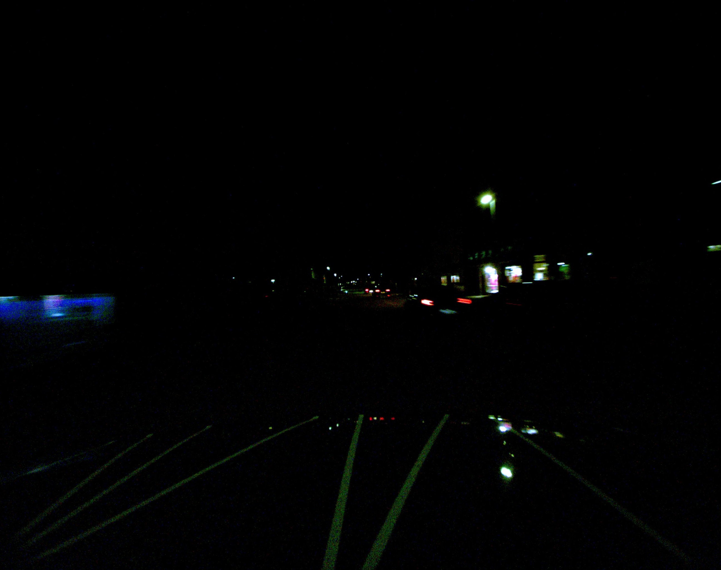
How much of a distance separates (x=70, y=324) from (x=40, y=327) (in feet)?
1.99

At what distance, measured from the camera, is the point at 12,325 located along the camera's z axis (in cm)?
474

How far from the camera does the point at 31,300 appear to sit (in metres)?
4.57

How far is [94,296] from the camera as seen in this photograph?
569cm

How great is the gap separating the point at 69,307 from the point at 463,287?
32.6 m

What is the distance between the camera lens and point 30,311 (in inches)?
198

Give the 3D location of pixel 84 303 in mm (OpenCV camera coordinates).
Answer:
(-6187, 351, 5658)

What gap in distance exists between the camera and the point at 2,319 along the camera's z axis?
4.62 metres

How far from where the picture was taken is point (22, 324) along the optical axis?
489 cm

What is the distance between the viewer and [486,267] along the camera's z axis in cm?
2326

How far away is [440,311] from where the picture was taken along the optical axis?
7.90 meters

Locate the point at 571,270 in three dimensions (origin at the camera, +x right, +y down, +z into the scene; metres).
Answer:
(13.18, -1.12, 15.92)

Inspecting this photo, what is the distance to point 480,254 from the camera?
24.1 meters

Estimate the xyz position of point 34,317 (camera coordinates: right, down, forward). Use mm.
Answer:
(-6491, 586, 5026)
